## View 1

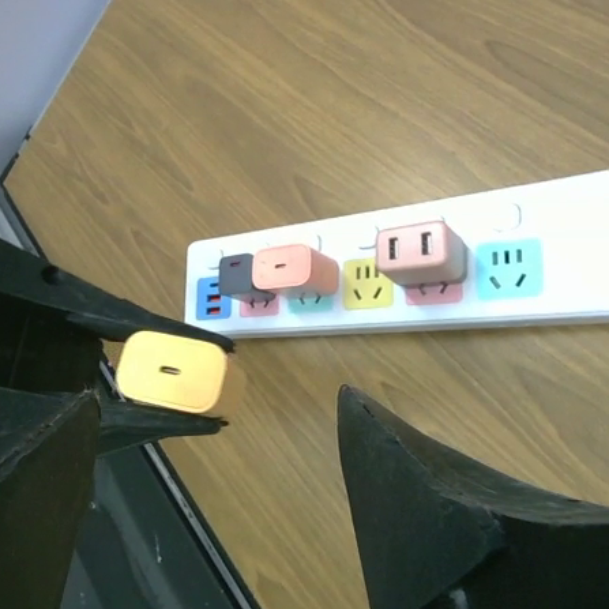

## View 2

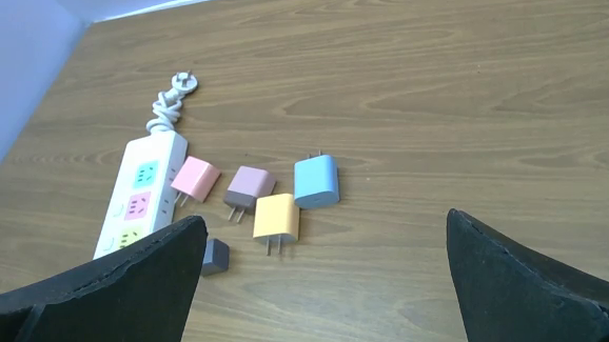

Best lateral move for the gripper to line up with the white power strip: left.
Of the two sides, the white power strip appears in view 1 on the right.
